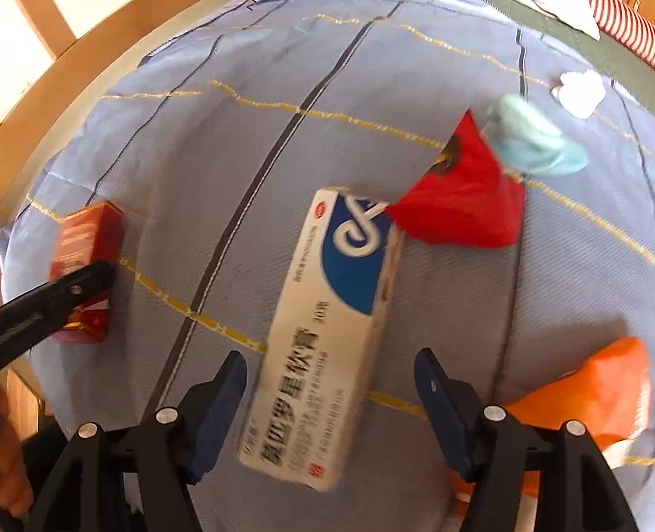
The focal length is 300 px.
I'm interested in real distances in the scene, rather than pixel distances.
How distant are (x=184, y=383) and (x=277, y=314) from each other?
6.5cm

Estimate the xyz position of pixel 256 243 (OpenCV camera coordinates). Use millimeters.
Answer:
(-39, -13, 162)

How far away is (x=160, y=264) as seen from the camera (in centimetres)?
16.2

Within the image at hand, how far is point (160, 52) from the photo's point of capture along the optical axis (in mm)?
287

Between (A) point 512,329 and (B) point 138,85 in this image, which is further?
(B) point 138,85

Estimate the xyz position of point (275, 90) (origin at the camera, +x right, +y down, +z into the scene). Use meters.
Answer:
(-0.042, -0.141, 0.210)

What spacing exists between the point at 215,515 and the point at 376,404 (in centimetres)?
10.9

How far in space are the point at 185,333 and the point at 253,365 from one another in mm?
43

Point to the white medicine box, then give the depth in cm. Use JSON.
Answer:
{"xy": [331, 331], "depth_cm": 13.1}

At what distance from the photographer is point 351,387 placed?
4.92 inches

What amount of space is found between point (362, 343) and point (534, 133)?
0.482 feet

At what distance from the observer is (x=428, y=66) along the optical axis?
0.210m

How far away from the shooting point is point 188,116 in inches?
8.29

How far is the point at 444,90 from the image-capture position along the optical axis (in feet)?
0.647

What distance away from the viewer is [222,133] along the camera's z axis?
19.6 centimetres

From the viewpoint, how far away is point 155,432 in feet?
0.209

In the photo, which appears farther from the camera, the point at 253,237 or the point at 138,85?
the point at 138,85

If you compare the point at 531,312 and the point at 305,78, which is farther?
the point at 305,78
